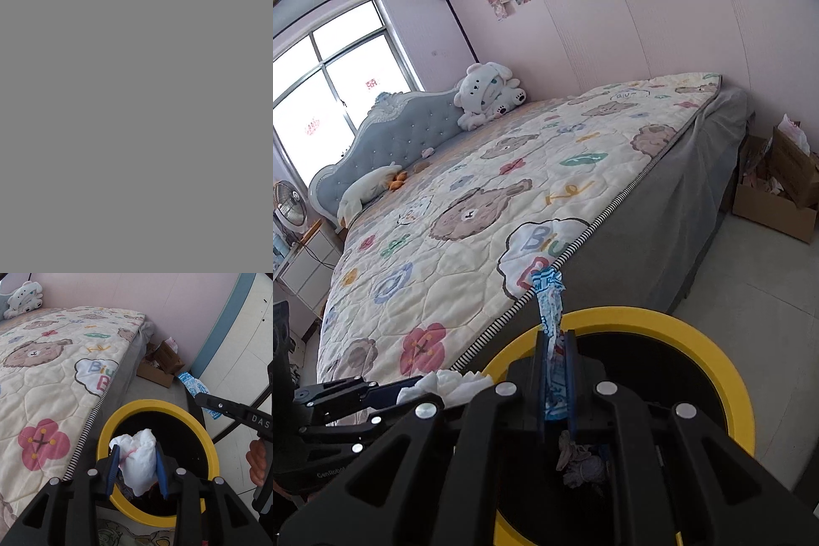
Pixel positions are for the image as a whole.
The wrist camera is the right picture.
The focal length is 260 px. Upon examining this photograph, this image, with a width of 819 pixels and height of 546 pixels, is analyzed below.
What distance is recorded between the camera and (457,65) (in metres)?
1.87

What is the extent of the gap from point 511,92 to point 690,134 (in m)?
2.00

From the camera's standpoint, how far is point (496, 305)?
11.77 inches

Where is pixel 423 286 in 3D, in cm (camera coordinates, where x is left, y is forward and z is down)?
(19.1, 37.1, 2.2)

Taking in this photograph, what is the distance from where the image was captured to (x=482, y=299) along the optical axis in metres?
0.32

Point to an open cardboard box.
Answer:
(776, 205)

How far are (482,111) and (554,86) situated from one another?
2.251 ft

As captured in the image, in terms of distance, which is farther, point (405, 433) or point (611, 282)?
point (611, 282)

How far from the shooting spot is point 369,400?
0.15 meters

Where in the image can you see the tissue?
(452, 383)

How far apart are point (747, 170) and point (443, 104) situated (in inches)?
95.20

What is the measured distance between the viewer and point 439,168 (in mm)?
1227

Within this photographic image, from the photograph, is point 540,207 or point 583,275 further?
point 540,207

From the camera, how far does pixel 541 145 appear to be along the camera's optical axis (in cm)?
69.6

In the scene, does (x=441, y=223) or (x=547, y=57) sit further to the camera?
(x=547, y=57)

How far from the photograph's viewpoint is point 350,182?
1.62m

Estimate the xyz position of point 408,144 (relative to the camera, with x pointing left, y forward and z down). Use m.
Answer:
(1.230, 1.846, -1.138)

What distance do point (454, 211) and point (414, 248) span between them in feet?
0.41

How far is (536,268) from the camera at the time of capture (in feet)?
1.04
